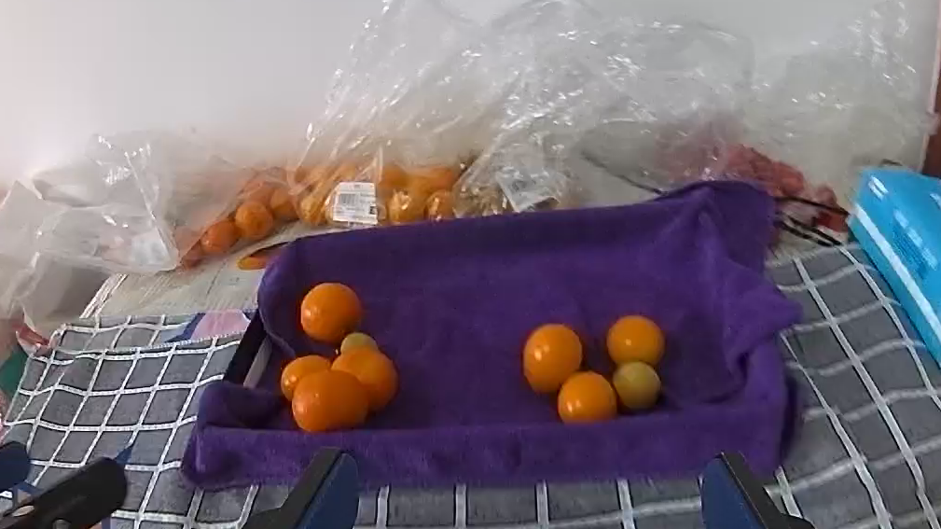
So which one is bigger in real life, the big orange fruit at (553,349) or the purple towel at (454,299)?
purple towel
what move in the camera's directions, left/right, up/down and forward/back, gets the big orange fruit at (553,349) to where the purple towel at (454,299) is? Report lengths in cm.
left: 6.7, up: 2.9, forward: 9.6
